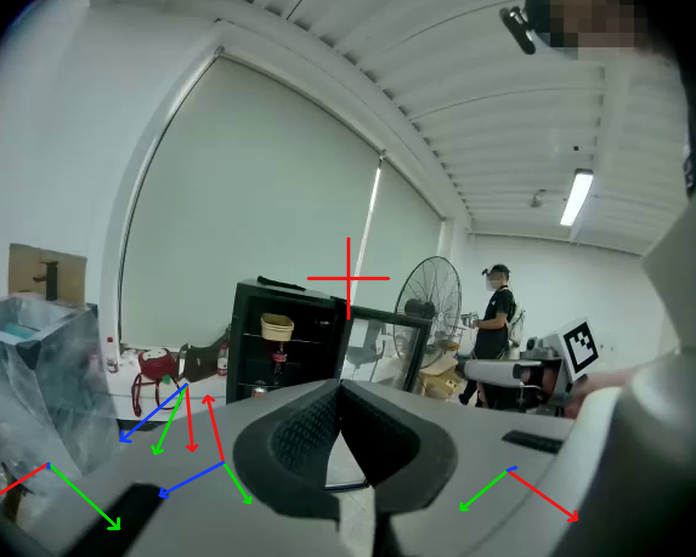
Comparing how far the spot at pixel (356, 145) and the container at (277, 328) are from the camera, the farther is the spot at pixel (356, 145).
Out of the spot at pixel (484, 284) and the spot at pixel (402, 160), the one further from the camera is the spot at pixel (484, 284).
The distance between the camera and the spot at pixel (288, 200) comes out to 124 centimeters.
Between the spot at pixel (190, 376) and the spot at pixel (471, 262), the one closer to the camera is the spot at pixel (190, 376).
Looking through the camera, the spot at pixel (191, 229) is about 87 centimeters away.
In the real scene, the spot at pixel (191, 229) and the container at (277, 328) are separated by 88 centimeters, point to point.
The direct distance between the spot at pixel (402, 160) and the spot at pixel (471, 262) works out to 248 centimeters.
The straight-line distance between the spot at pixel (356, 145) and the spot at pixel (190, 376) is 228 centimeters.
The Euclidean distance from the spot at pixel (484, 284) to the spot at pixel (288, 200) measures 351 centimeters.
